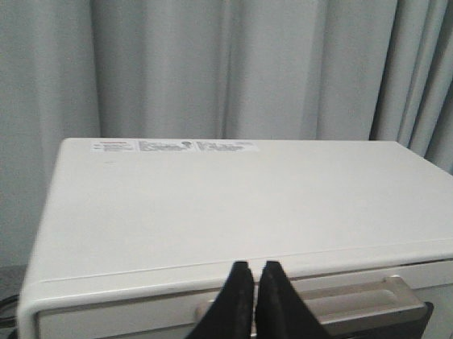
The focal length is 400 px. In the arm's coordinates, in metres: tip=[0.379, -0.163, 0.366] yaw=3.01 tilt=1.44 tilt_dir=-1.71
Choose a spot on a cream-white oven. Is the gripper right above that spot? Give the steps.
Cream-white oven: pixel (371, 229)
Where the gripper would land: below the picture
Error right in the picture ~ 0.090 m
Error up in the picture ~ 0.139 m
Picture right, in the arm's axes = (cos(yaw), sin(yaw)) = (cos(3.01), sin(3.01)) = (-0.991, 0.131)
Picture up, in the arm's axes = (-sin(yaw), cos(yaw)) = (-0.131, -0.991)
Move = error right * picture right + error up * picture up = 0.090 * (-0.991, 0.131) + 0.139 * (-0.131, -0.991) = (-0.107, -0.126) m
New position = tip + move = (0.379, -0.163) + (-0.107, -0.126) = (0.272, -0.289) m
Distance to move = sqrt((-0.107)**2 + (-0.126)**2) = 0.165 m
Lined up (within 0.02 m)? 0.165 >= 0.02, so no
